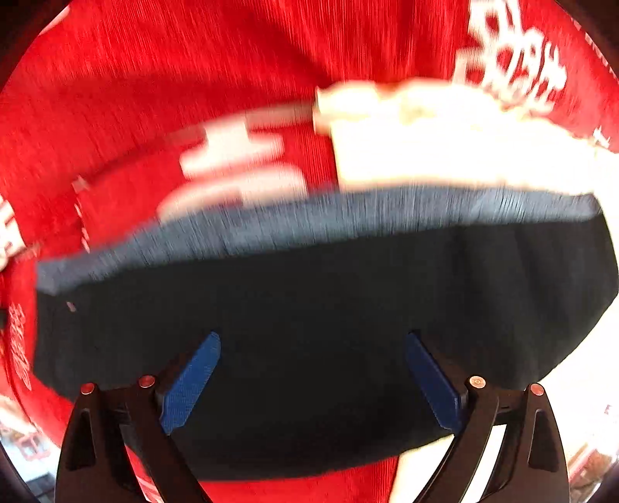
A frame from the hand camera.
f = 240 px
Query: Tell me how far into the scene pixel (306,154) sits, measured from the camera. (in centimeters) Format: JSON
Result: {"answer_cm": 18.7}
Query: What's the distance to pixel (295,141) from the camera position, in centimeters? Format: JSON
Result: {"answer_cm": 18.8}
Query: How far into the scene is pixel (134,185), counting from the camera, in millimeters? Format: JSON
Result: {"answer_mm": 196}
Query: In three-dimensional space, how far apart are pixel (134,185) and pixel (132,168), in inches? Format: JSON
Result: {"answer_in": 1.0}
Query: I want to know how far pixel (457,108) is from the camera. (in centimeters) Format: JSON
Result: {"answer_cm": 16.3}
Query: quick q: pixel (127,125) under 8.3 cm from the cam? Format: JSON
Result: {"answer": false}
